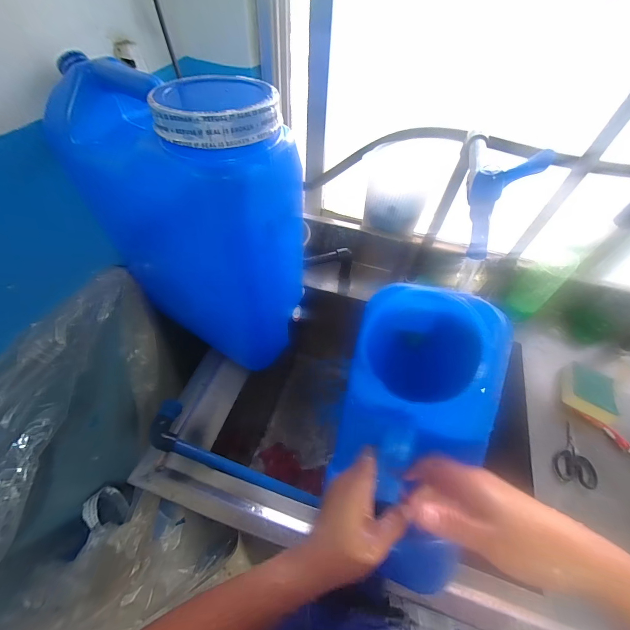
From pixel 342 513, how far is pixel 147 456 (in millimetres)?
374

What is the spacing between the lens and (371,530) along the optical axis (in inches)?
10.12

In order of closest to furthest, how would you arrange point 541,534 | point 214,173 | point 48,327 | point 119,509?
point 541,534 < point 214,173 < point 48,327 < point 119,509

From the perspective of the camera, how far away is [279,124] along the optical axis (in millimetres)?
296

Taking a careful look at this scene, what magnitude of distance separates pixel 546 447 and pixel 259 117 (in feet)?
2.14

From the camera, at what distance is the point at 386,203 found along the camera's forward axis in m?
0.64

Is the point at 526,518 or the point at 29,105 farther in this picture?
the point at 29,105

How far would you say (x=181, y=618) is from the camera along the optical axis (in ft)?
0.84

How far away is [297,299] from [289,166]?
0.24m

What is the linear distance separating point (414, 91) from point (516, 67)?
173 millimetres

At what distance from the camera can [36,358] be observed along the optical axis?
43.8cm

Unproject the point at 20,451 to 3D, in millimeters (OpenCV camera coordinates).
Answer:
(-443, 205, 450)

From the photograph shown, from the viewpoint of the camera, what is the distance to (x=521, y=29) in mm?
489

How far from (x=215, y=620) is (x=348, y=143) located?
0.81 meters

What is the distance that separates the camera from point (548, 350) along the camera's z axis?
0.63 meters

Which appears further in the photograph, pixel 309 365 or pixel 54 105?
pixel 309 365

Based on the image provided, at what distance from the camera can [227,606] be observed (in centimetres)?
25.5

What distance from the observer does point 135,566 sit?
54.7 cm

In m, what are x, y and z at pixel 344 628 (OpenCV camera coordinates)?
(0.030, 0.317, 0.303)

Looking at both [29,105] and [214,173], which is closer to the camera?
[214,173]

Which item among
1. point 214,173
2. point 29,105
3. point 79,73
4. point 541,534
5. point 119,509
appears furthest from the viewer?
point 119,509

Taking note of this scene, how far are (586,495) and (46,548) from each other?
0.96 metres

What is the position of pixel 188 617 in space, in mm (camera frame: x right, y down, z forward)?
(-108, 260, 257)
